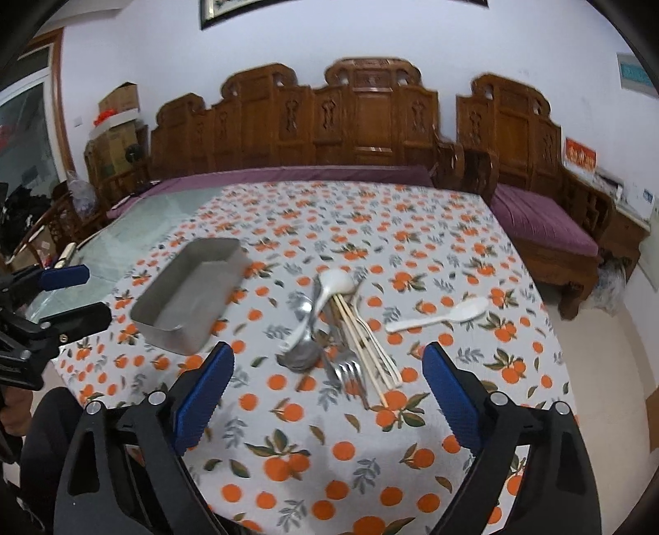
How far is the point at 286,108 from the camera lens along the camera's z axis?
1.225 metres

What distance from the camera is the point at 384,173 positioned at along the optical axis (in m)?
1.150

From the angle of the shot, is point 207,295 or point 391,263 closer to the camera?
point 207,295

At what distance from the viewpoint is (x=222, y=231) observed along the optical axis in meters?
0.557

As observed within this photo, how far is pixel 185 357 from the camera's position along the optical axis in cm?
29.4

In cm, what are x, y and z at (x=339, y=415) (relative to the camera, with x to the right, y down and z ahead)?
(1.2, 14.2, 23.4)

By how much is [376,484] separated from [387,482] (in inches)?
0.43

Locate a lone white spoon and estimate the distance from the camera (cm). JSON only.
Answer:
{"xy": [441, 315], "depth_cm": 32.8}

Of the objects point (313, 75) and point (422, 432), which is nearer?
point (422, 432)

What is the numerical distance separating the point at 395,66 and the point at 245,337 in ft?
4.728

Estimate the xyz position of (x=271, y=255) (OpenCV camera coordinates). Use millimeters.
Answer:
(-104, -41, 461)

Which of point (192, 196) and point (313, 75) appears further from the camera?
point (313, 75)

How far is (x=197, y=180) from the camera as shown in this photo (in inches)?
55.16

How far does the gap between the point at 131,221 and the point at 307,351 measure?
0.888m

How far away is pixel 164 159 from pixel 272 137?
987 mm

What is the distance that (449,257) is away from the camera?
428mm

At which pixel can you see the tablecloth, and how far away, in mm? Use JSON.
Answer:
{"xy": [313, 453], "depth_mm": 203}

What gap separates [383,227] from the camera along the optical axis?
517mm

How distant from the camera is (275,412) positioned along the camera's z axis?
0.786ft
